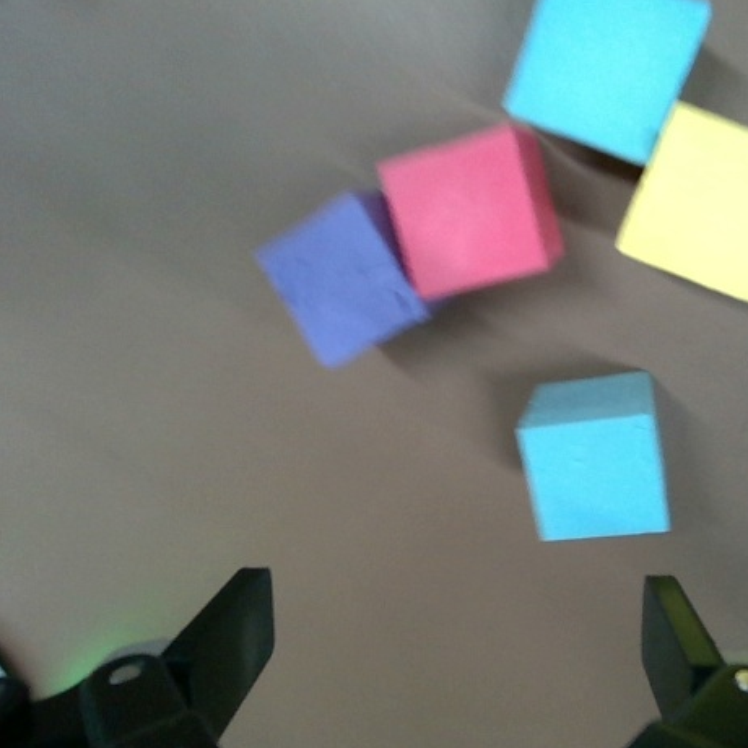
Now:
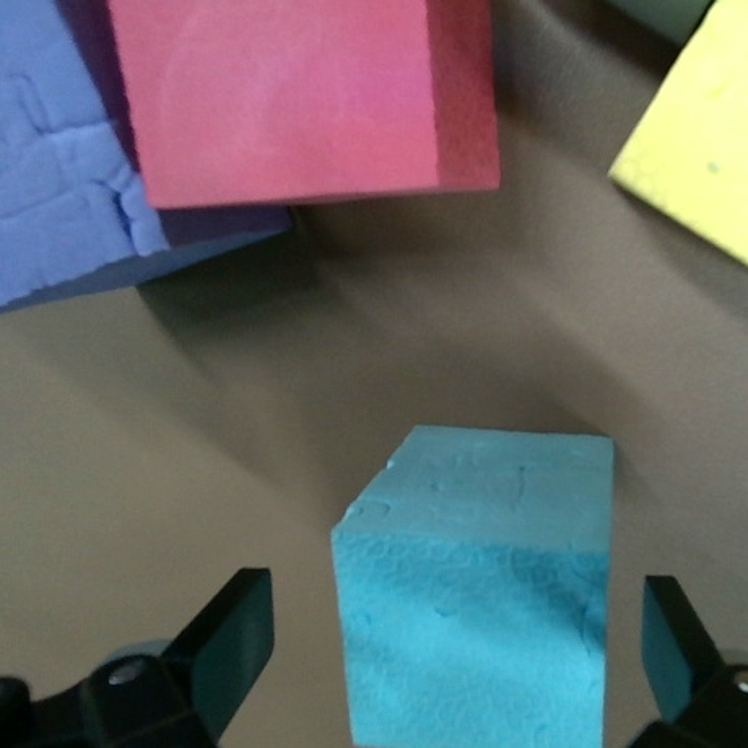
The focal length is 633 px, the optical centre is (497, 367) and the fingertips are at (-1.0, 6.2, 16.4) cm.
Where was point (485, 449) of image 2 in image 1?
[579, 388]
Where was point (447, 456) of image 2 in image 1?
[561, 394]
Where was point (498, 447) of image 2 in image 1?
[586, 386]
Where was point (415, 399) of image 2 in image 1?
[534, 373]
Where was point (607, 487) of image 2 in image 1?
[644, 390]
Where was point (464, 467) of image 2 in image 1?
[571, 396]
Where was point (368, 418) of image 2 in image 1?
[511, 385]
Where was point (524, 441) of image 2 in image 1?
[599, 381]
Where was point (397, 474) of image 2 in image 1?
[539, 405]
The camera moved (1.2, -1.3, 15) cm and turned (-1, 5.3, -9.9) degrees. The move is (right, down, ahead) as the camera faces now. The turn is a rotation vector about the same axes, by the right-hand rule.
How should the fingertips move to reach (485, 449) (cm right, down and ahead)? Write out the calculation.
Match in image 1: (579, 388)
Lens distortion: small
Without the rotation = (579, 388) rotated by (1, -5.3, 9.9) degrees = (516, 386)
Parallax in y = 386 - 449 = -63 px
Pixels from centre = 386 - 367 = 19 px
Depth = (focal length * move down - pixels from centre * move ahead) / parallax = (633 * (-1.3) - 19 * 15) / (-63) = (-822.9 - 285) / (-63) = -1107.9 / (-63) = 17.6 cm
Right of the camera = (x - centre x) * depth / focal length = (485 - 497) * 17.6 / 633 = -0.3 cm
Down from the camera = (y - centre y) * depth / focal length = (449 - 367) * 17.6 / 633 = 2.3 cm
Offset = (right, down, depth) - fingertips = (-0.3, 2.3, 17.6) - (-1.0, 6.2, 16.4) = (0.7, -3.9, 1.2) cm
Would closing now pinch that exact spot? no
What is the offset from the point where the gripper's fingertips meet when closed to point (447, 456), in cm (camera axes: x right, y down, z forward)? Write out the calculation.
Match in image 1: (561, 394)
Lens distortion: small
Without the rotation = (561, 394) rotated by (1, -5.3, 9.9) degrees = (498, 388)
Parallax in y = 388 - 456 = -68 px
Pixels from centre = 388 - 367 = 21 px
Depth = (focal length * move down - pixels from centre * move ahead) / parallax = (633 * (-1.3) - 21 * 15) / (-68) = (-822.9 - 315) / (-68) = -1137.9 / (-68) = 16.7 cm
Right of the camera = (x - centre x) * depth / focal length = (447 - 497) * 16.7 / 633 = -1.3 cm
Down from the camera = (y - centre y) * depth / focal length = (456 - 367) * 16.7 / 633 = 2.3 cm
Offset = (right, down, depth) - fingertips = (-1.3, 2.3, 16.7) - (-1.0, 6.2, 16.4) = (-0.3, -3.9, 0.3) cm
Would closing now pinch that exact spot? no
